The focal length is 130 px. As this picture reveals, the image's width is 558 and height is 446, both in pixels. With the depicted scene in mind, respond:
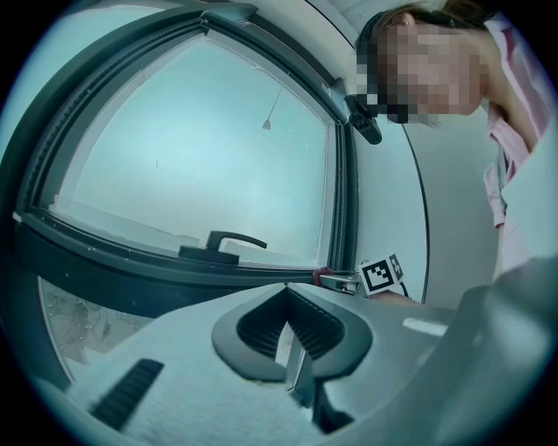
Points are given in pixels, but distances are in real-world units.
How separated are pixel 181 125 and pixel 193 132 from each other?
35 mm

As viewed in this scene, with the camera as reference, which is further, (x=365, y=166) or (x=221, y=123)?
(x=365, y=166)

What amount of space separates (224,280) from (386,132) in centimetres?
86.6

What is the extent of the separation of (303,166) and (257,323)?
489mm

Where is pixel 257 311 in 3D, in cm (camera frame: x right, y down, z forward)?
(-1.5, 5.6, 7.1)

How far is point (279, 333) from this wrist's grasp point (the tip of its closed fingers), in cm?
4.6

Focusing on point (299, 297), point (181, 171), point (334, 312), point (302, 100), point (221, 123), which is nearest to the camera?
point (334, 312)

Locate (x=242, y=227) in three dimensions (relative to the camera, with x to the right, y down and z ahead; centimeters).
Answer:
(-9.5, 1.6, 31.0)

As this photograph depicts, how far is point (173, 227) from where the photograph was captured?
21.7 cm

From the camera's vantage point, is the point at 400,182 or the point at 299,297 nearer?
the point at 299,297

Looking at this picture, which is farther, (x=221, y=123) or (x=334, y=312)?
(x=221, y=123)

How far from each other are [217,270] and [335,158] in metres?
0.618

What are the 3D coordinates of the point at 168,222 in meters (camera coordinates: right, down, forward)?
(-0.222, 0.003, 0.211)

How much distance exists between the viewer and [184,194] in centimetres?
23.2

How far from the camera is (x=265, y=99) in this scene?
1.209 ft

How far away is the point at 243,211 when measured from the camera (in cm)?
31.5

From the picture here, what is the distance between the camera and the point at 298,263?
423mm

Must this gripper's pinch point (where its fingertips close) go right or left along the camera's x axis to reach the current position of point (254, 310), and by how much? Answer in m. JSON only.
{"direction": "left", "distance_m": 0.025}

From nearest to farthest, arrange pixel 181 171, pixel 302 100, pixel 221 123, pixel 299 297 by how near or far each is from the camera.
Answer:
pixel 299 297 < pixel 181 171 < pixel 221 123 < pixel 302 100

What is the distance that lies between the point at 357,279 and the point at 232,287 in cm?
26.0

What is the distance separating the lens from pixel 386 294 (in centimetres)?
20.3

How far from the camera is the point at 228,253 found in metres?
0.252

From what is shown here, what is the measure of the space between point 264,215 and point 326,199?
0.301 metres

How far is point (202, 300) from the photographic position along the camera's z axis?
0.615 feet

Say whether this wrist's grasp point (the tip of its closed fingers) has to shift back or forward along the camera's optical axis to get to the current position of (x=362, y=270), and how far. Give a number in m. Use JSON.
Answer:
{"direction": "forward", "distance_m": 0.126}

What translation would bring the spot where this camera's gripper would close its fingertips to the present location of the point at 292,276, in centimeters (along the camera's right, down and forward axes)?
(1.8, 8.8, 21.1)

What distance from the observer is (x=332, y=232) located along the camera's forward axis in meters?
0.477
